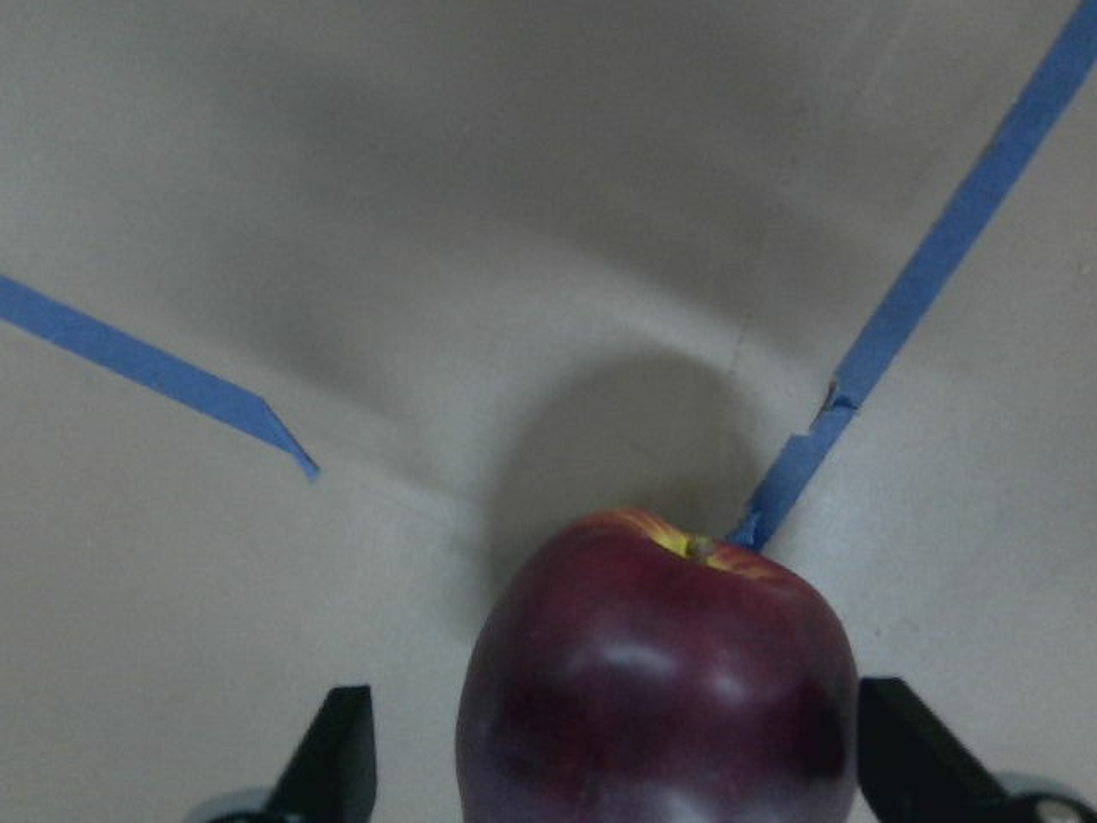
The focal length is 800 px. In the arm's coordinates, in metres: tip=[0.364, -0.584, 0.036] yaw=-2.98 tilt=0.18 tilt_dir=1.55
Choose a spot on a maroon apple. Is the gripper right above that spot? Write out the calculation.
Maroon apple: pixel (660, 678)
Where the gripper would land: (610, 698)
Gap right in the image ≈ 0.008 m
Gap up in the image ≈ 0.017 m
Image right, in the arm's axes = (cos(yaw), sin(yaw)) = (cos(-2.98), sin(-2.98)) = (-0.987, -0.161)
Image up, in the arm's axes = (-sin(yaw), cos(yaw)) = (0.161, -0.987)
Move = gap right × image right + gap up × image up = 0.008 × (-0.987, -0.161) + 0.017 × (0.161, -0.987) = (-0.005, -0.018) m
New position = tip + move = (0.364, -0.584) + (-0.005, -0.018) = (0.359, -0.602) m
Length of the move = √((-0.005)² + (-0.018)²) = 0.019 m
Lined up (within 0.02 m)? 0.019 < 0.02, so yes
